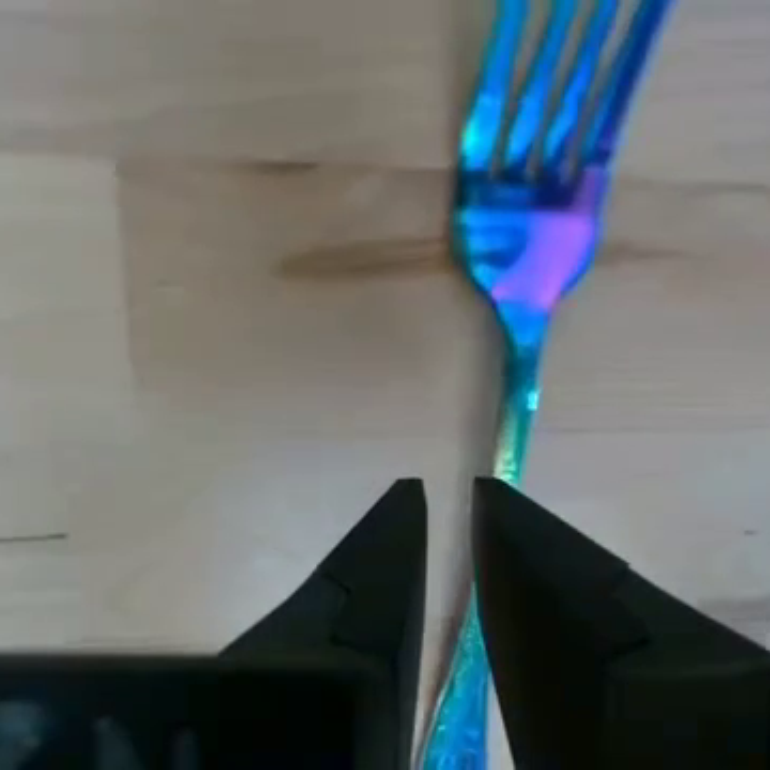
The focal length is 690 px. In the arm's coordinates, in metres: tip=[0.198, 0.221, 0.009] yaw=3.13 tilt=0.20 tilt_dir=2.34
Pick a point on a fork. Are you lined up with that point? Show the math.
Fork: at (533, 163)
Spot straight below the gripper: (425, 419)
Offset right in the image: about 0.015 m
Offset up in the image: about 0.047 m
Image right, in the arm's axes = (cos(yaw), sin(yaw)) = (cos(3.13), sin(3.13)) = (-1.000, 0.012)
Image up, in the arm's axes = (-sin(yaw), cos(yaw)) = (-0.012, -1.000)
Move = offset right * image right + offset up * image up = 0.015 * (-1.000, 0.012) + 0.047 * (-0.012, -1.000) = (-0.016, -0.047) m
New position = tip + move = (0.198, 0.221) + (-0.016, -0.047) = (0.182, 0.174) m
Distance to move = sqrt((-0.016)^2 + (-0.047)^2) = 0.050 m
Lined up (within 0.02 m)? 0.050 >= 0.02, so no
